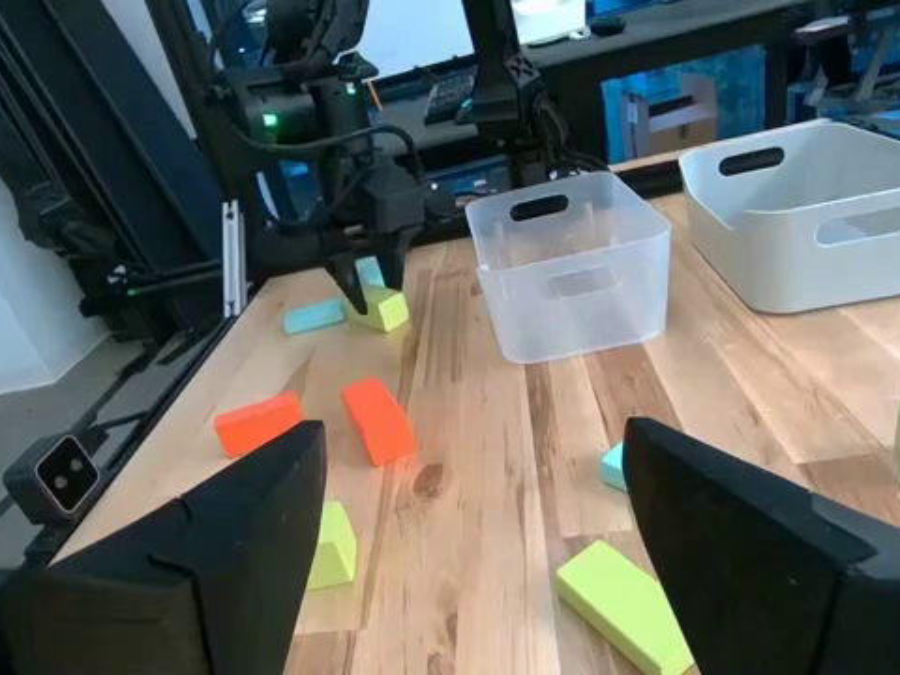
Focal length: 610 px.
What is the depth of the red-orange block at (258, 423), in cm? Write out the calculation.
Real size: about 6.1 cm
Edge pixels: (222, 438), (301, 407)
Size in the image = sqrt((301 - 222)^2 + (438 - 407)^2) = 85 px
Distance = focal length * real size / size in the image = 610 * 6.1 / 85 = 43.8 cm
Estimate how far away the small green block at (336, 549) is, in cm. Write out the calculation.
Real size: about 3.8 cm
Edge pixels: (329, 586), (345, 512)
Size in the image = sqrt((345 - 329)^2 + (586 - 512)^2) = 76 px
Distance = focal length * real size / size in the image = 610 * 3.8 / 76 = 30.5 cm
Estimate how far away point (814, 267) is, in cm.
41.2
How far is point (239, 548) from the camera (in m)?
0.07
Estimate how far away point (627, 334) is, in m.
0.45
